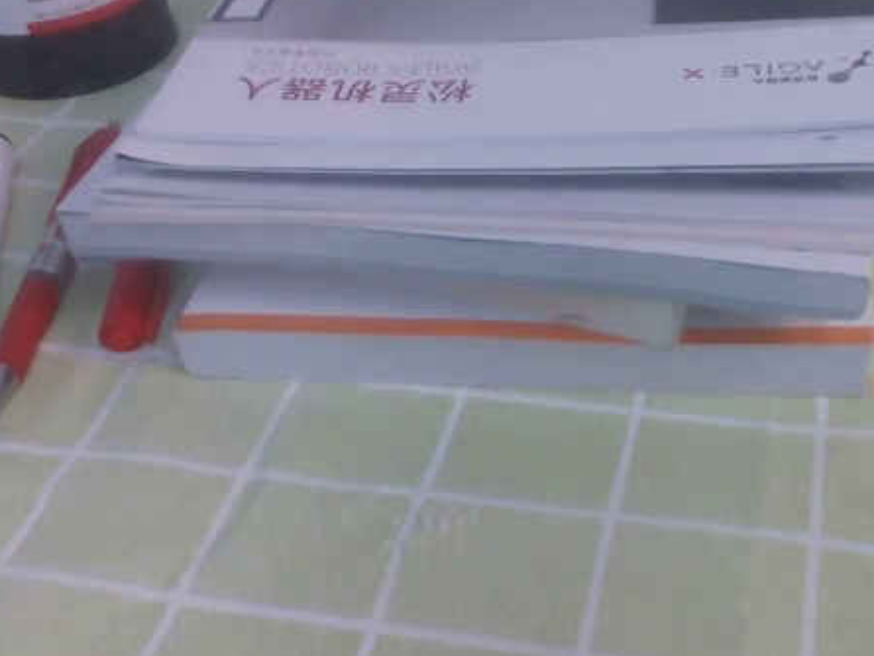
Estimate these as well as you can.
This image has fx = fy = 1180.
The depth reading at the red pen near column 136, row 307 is 34 centimeters.
